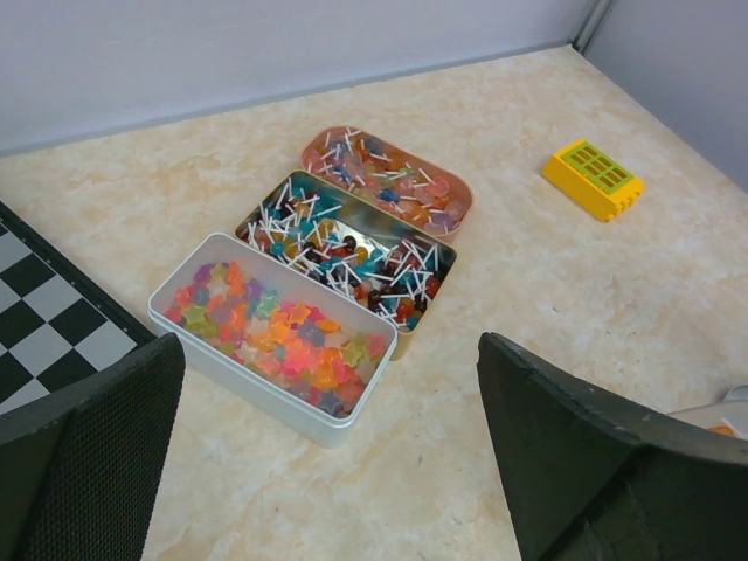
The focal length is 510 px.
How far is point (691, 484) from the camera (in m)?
0.06
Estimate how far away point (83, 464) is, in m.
0.09
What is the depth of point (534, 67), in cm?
78.1
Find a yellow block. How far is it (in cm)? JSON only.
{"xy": [586, 174], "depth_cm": 59.4}
